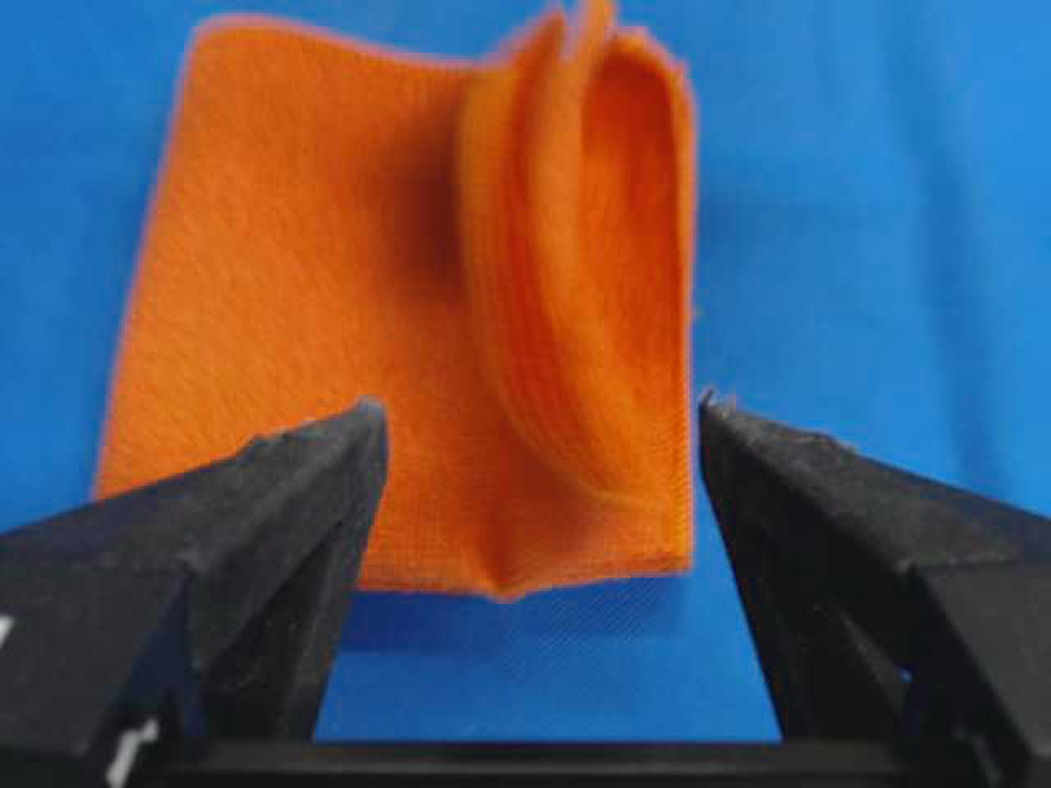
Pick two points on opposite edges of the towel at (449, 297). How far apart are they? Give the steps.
True size ≈ 14.4 cm
Opposite edges: (132, 294), (690, 300)
Apparent size = √((690 - 132)² + (300 - 294)²) = 558 px
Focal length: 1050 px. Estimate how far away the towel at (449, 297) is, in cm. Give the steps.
Depth = focal length · true size / apparent size = 1050 · 14.4 / 558 = 27.1 cm
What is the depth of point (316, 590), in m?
0.125
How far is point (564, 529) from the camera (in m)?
0.236
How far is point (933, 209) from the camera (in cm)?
27.9
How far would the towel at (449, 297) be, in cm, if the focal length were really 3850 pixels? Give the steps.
Depth = focal length · true size / apparent size = 3850 · 14.4 / 558 = 99.4 cm
